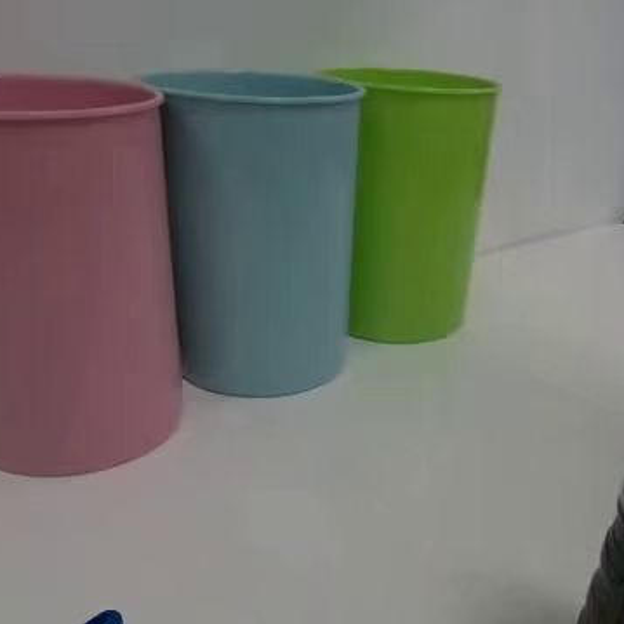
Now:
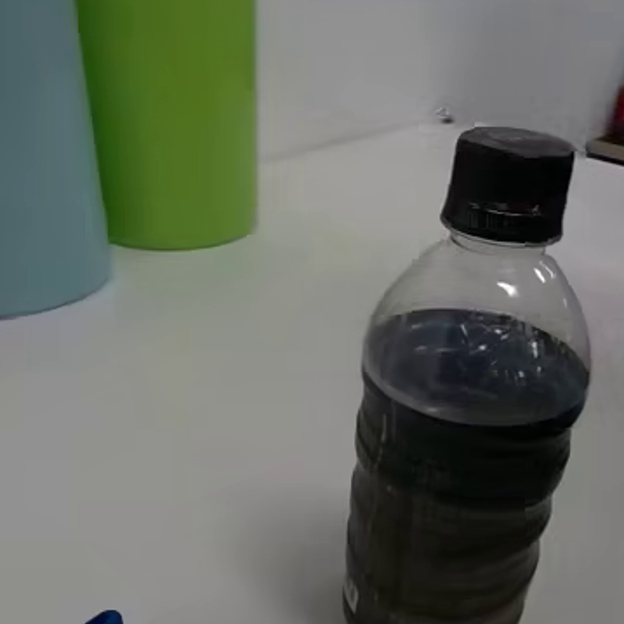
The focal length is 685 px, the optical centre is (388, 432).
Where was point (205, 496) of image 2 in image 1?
[440, 575]
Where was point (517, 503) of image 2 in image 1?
out of view
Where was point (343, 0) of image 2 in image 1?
[548, 123]
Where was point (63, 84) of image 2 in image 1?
[341, 221]
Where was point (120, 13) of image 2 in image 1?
[385, 160]
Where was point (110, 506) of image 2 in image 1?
[366, 574]
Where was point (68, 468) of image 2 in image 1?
[330, 537]
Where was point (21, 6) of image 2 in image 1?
[326, 169]
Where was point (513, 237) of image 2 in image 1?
out of view
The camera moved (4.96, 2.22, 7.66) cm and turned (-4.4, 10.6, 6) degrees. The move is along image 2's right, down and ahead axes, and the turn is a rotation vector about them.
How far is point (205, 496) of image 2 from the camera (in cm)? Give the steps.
In image 1: (440, 575)
Lens distortion: small
Without the rotation = (440, 575) rotated by (4.4, -10.6, -6) degrees = (325, 521)
Shift in x = 325 − 205 = 120 px
Pixels from centre = 325 − 388 = -63 px
Depth = (focal length × move right − pixels from centre × move ahead) ÷ shift = (685 × 4.96 − (-63) × 7.66) ÷ 120 = (3397.6 − (-482.58)) ÷ 120 = 3880.18 ÷ 120 = 32.3 cm
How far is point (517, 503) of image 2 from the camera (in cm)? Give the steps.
In image 1: out of view, so can't triangulate
Depth by eye ≈ 20.0 cm
